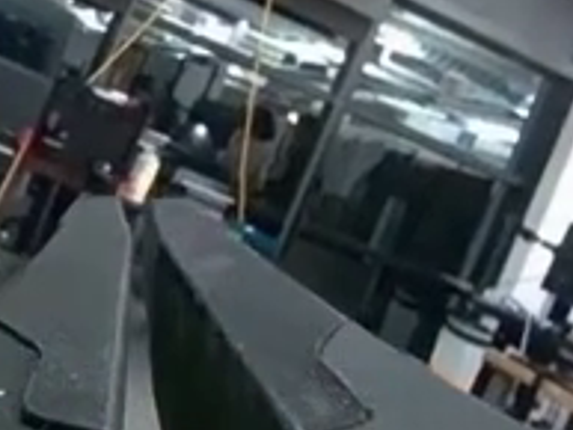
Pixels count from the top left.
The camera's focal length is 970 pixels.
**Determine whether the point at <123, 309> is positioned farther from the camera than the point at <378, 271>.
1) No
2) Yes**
1

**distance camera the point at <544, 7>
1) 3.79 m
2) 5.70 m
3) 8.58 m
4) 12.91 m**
2

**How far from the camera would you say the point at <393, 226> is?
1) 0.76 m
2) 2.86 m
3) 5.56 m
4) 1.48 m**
3

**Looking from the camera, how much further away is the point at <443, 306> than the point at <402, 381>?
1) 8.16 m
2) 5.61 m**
2

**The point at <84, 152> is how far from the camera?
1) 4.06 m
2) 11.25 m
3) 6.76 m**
1

